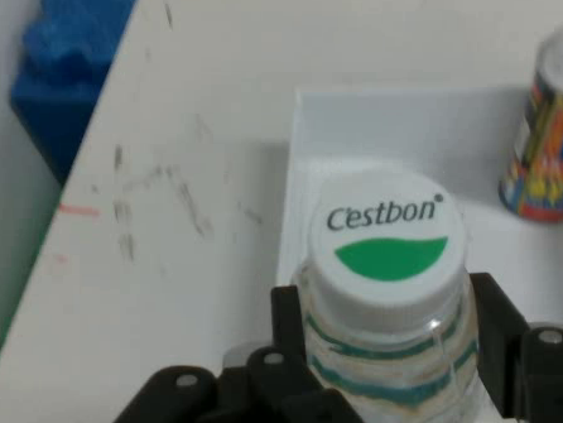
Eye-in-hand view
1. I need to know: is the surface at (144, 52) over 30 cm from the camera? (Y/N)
Y
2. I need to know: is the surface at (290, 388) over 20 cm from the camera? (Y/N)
N
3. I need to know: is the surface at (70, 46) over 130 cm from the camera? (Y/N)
N
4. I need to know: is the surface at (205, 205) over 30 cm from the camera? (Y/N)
Y
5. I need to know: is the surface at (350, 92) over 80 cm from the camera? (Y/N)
N
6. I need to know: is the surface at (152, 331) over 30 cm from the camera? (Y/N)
Y
